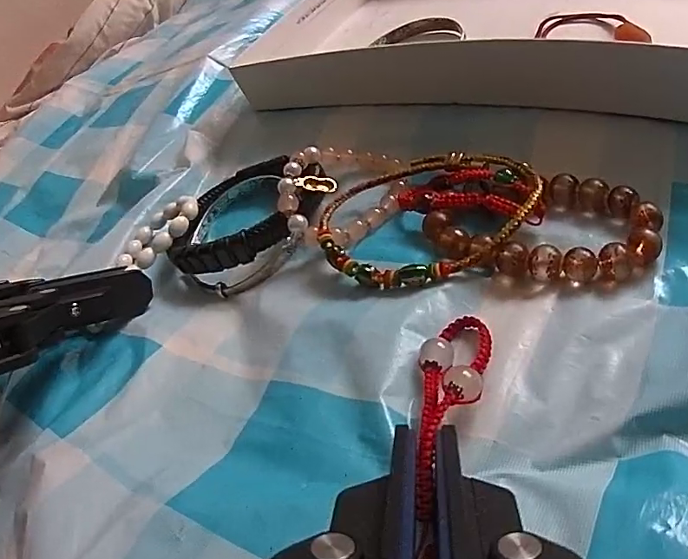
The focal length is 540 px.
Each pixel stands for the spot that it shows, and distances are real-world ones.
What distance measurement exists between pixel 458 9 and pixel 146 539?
0.320 meters

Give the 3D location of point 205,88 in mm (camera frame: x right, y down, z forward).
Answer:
(-104, -138, 365)

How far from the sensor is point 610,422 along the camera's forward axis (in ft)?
0.359

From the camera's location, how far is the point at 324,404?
14.5 centimetres

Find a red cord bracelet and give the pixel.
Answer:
(453,370)

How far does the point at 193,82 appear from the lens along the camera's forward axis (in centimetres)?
37.3

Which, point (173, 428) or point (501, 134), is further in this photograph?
point (501, 134)

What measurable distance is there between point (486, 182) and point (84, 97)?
50.3cm

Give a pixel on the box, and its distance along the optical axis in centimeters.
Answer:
(509,78), 20.3 centimeters

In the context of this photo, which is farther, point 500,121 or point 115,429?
point 500,121

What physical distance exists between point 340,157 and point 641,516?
187 mm

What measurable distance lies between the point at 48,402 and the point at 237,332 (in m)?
0.081

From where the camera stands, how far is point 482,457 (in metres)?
0.116

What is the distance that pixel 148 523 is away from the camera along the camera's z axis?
0.125 meters

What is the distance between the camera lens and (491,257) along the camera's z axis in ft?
0.537

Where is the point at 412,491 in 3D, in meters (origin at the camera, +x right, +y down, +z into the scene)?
(0.012, 0.041, 0.097)

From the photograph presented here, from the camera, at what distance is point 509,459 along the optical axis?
0.112 meters

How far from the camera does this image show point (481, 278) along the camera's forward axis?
0.534ft

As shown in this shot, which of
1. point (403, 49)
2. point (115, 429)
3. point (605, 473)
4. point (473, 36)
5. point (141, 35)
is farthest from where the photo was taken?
point (141, 35)
